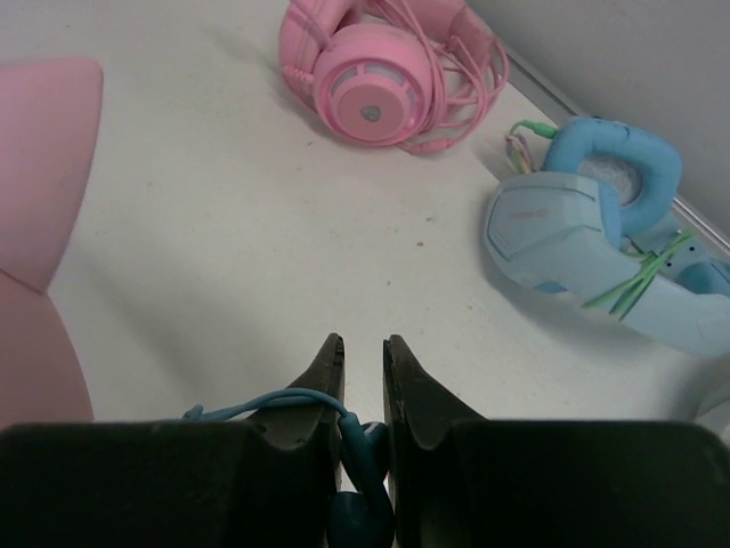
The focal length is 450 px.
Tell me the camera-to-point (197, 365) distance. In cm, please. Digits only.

34.1

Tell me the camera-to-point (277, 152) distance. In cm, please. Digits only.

40.9

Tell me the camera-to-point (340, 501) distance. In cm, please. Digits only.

8.5

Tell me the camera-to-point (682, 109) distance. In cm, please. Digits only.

43.1

